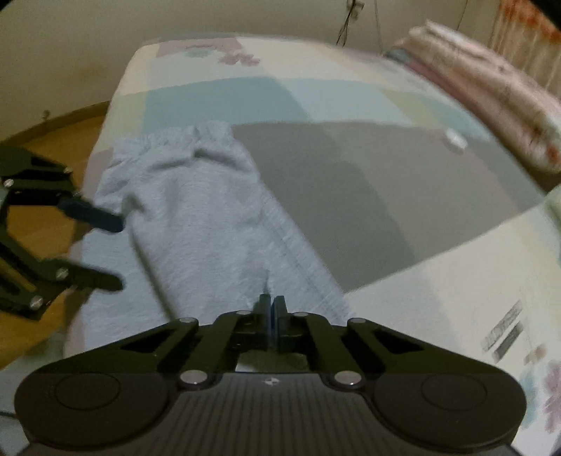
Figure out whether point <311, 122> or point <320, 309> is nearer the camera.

Point <320, 309>.

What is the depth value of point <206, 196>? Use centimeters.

~19.8 cm.

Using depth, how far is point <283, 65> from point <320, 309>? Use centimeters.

~54.4 cm.

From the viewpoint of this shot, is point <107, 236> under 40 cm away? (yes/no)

Yes.

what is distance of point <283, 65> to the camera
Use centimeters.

~49.0 cm.

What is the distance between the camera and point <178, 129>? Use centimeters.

~23.5 cm.

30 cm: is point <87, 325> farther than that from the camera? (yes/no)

No.

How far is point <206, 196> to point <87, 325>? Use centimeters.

~13.4 cm.

